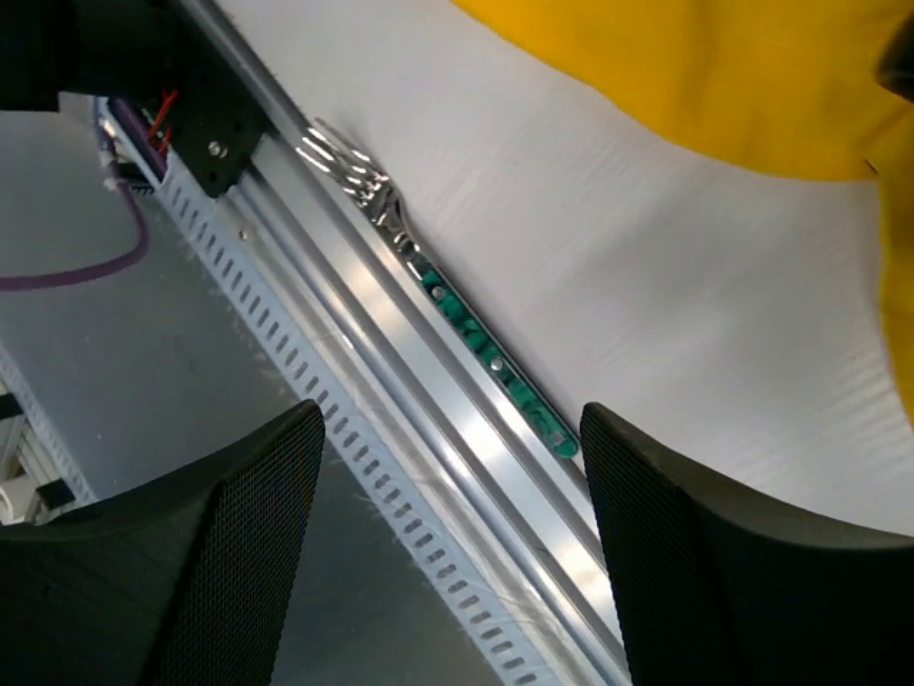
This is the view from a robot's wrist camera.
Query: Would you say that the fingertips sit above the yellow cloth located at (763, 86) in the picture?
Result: no
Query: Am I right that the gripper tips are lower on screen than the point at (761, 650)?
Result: no
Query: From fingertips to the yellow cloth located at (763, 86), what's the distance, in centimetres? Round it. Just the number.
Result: 16
